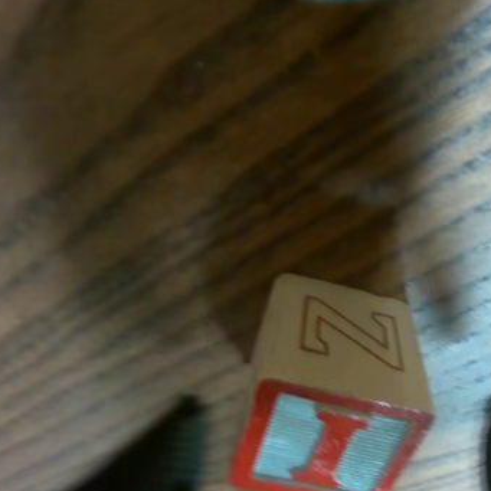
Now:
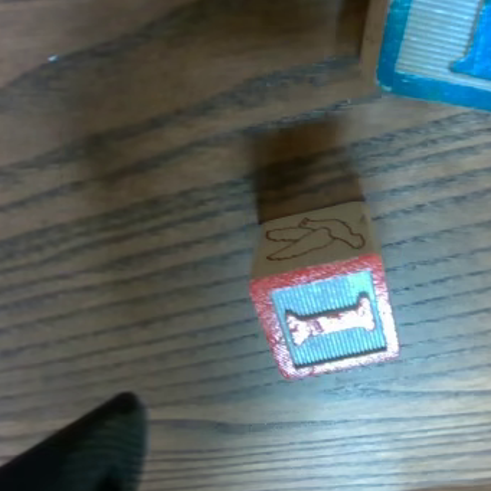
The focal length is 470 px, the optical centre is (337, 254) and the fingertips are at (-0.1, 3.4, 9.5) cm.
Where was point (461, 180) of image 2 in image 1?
out of view
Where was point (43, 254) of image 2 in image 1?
[38, 351]
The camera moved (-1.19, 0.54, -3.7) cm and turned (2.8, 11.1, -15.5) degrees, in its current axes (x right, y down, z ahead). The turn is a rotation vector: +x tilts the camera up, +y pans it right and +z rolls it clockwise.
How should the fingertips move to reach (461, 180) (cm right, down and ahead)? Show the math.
Same point in image 1: out of view, so can't triangulate
Depth ≈ 12.3 cm
Right of the camera = (x − centre x) × depth / focal length = (461 − 337) × 12.3 / 470 = 3.2 cm
Down from the camera = (y − centre y) × depth / focal length = (180 − 254) × 12.3 / 470 = -1.9 cm
Offset = (right, down, depth) − fingertips = (3.2, -1.9, 12.3) − (-0.1, 3.4, 9.5) = (3.3, -5.3, 2.8) cm
Would closing now pinch that exact spot? no
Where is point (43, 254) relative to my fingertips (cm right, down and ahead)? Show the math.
Same point in image 1: (38, 351)
Lens distortion: small
Without the rotation = (38, 351) rotated by (-2.8, -11.1, 15.5) degrees = (-135, 281)
Parallax in x = -135 − 43 = -178 px
Pixels from centre = -135 − 337 = -472 px
Depth = (focal length × move right − pixels from centre × move ahead) / parallax = (470 × (-1.19) − (-472) × (-3.7)) / (-178) = (-559.3 − 1746.4) / (-178) = -2305.7 / (-178) = 13.0 cm
Right of the camera = (x − centre x) × depth / focal length = (43 − 337) × 13.0 / 470 = -8.1 cm
Down from the camera = (y − centre y) × depth / focal length = (254 − 254) × 13.0 / 470 = 0.0 cm
Offset = (right, down, depth) − fingertips = (-8.1, 0.0, 13.0) − (-0.1, 3.4, 9.5) = (-8.0, -3.4, 3.5) cm
Would closing now pinch that exact spot? no
